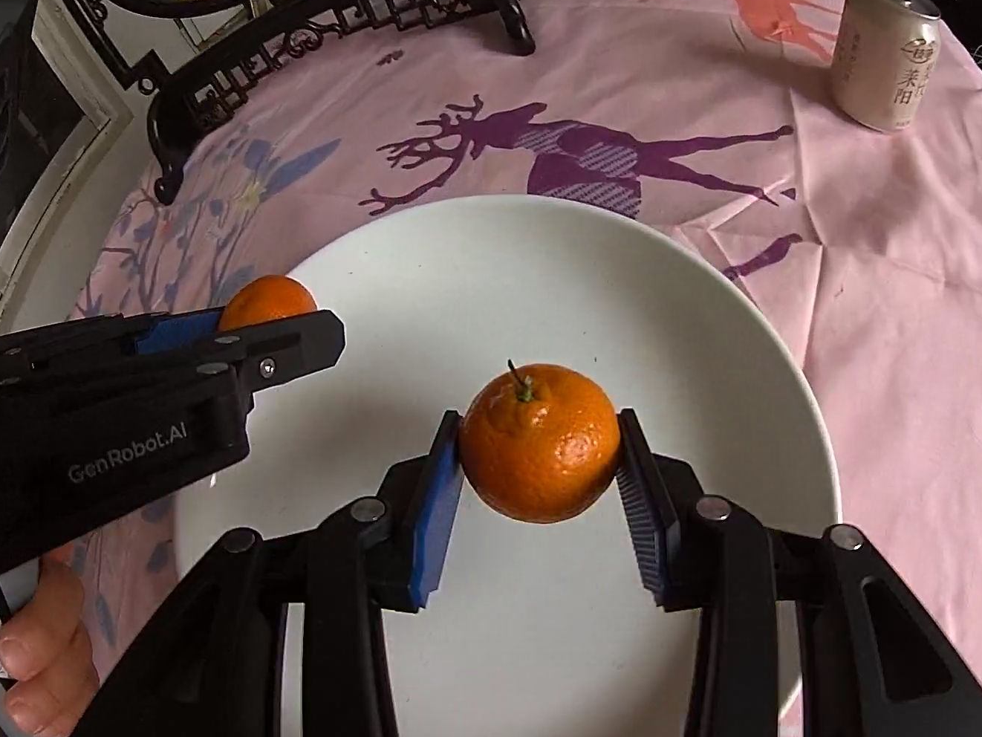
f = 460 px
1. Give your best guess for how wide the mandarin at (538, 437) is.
3.9 centimeters.
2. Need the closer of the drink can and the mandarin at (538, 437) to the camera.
The mandarin.
